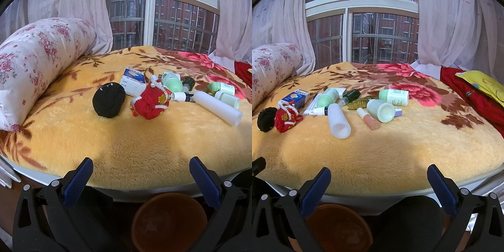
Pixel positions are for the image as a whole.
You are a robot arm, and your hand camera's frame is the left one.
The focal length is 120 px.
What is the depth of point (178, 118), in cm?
18.9
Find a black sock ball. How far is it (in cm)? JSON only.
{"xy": [109, 102], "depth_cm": 16.9}
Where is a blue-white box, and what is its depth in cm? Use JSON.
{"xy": [134, 80], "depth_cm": 21.9}
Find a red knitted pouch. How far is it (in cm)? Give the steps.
Location: (151, 103)
Endpoints: (141, 93), (161, 112)
Size in the image = sqrt((161 - 141)**2 + (112 - 93)**2) = 28 px
Physical size ~ 4.4 cm
Depth = focal length * physical size / size in the image = 120 * 4.4 / 28 = 18.9 cm
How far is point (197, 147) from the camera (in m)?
0.15
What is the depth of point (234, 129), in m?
0.17
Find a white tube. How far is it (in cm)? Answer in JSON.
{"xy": [217, 105], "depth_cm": 18.5}
